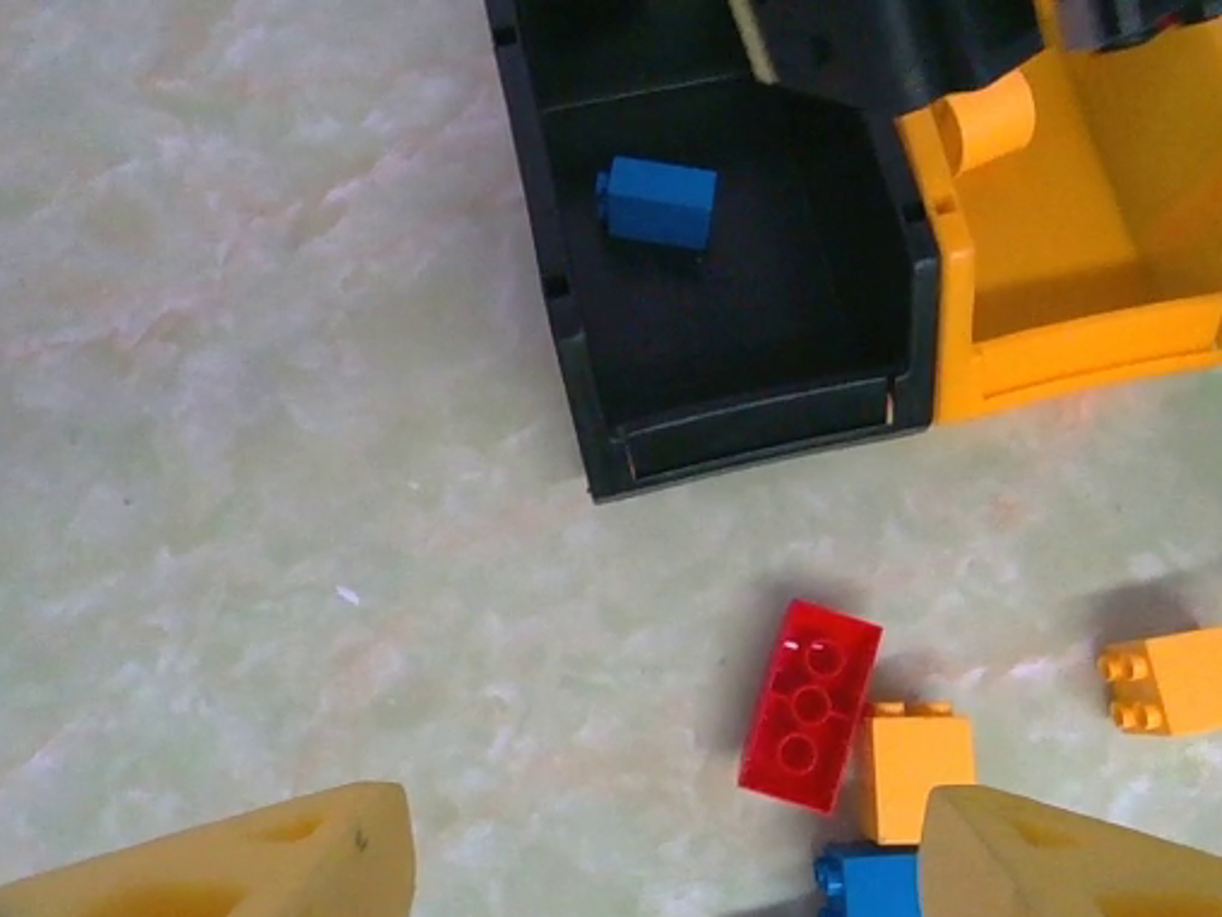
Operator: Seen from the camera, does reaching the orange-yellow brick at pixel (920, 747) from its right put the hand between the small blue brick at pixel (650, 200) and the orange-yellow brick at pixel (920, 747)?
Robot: no
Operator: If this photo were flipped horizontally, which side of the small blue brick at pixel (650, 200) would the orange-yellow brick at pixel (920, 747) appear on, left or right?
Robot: left
